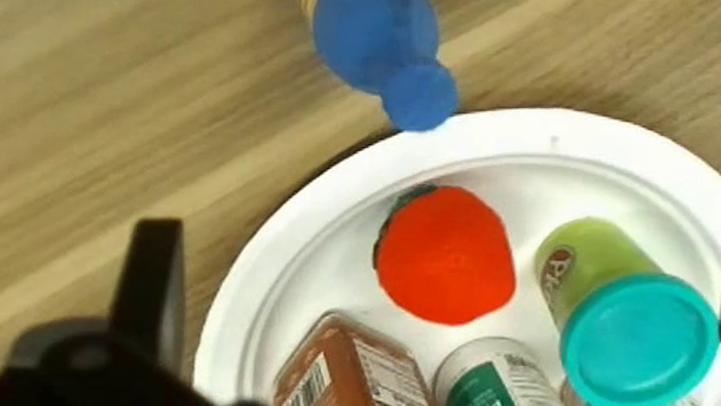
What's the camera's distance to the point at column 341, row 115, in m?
roughly 0.347 m
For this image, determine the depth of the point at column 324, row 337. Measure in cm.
roughly 36.9 cm
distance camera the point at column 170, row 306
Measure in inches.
roughly 5.1 in
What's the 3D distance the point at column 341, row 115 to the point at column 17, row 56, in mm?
roughly 110 mm
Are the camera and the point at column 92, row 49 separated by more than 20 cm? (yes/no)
yes
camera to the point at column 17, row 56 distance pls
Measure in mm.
roughly 317 mm
